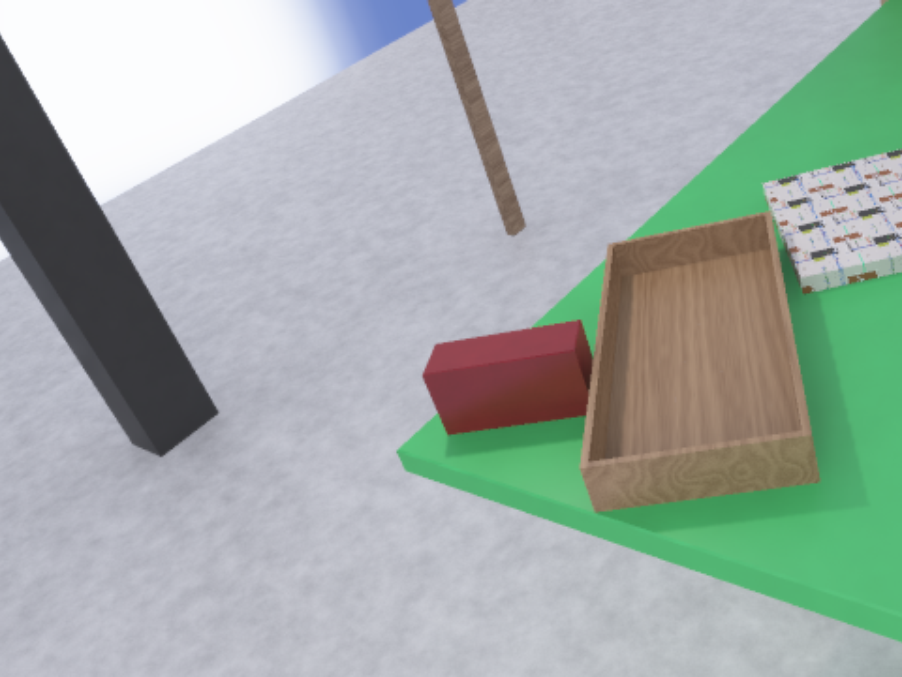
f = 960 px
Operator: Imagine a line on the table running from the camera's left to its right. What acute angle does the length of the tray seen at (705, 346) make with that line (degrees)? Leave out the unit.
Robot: 78
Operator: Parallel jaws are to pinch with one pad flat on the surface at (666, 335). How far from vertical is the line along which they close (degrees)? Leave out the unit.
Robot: 0
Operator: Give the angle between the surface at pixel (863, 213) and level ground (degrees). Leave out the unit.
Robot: 0
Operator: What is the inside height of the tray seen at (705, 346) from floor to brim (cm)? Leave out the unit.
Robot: 4
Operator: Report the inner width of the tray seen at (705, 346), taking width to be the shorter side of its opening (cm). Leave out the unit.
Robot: 17
